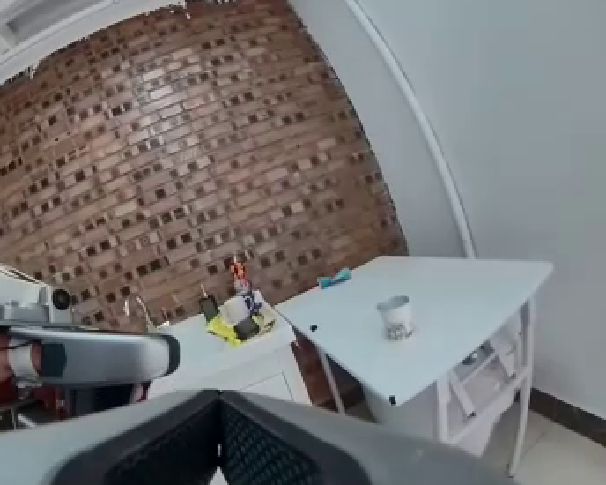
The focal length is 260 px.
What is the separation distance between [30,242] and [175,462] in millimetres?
1466

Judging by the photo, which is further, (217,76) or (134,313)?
(217,76)

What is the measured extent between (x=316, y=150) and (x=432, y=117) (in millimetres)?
552

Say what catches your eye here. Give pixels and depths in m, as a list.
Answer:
- cup (397,320): 0.577 m

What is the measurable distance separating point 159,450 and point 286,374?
812 millimetres

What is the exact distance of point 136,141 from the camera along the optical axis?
104.7cm

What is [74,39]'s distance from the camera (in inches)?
35.95

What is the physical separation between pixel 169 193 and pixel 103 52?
917mm

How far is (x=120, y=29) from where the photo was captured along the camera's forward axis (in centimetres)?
101.7

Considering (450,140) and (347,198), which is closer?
(450,140)

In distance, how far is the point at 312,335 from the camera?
76.9 cm

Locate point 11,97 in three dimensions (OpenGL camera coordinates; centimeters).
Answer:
(-149.9, 84.9, -79.0)

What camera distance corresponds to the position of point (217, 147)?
118.0 cm

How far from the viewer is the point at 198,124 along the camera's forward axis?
3.775ft

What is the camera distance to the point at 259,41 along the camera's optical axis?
127.5 cm

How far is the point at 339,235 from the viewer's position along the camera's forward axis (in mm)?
1370

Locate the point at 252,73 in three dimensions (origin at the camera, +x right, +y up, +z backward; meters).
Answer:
(-0.216, 0.881, -1.252)
